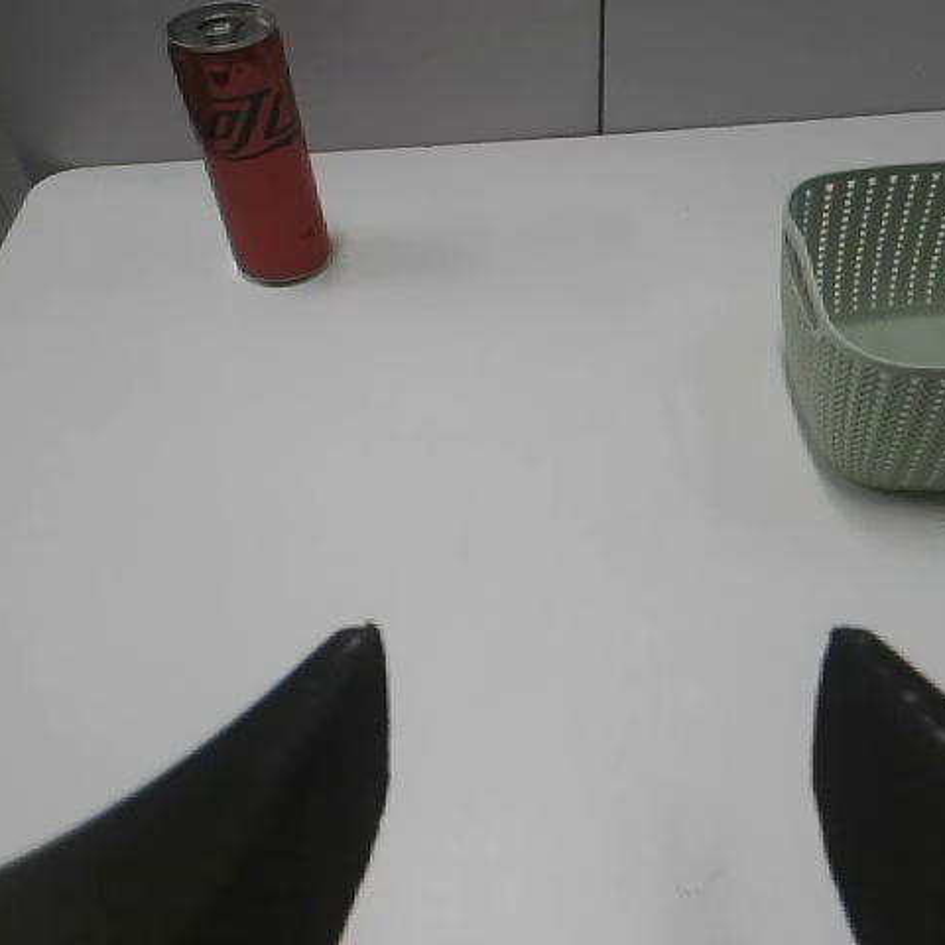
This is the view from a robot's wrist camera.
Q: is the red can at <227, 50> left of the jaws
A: yes
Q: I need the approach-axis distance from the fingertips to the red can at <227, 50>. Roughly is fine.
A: 40 cm
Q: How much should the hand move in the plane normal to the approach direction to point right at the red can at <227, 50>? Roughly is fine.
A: left: 17 cm, then up: 9 cm
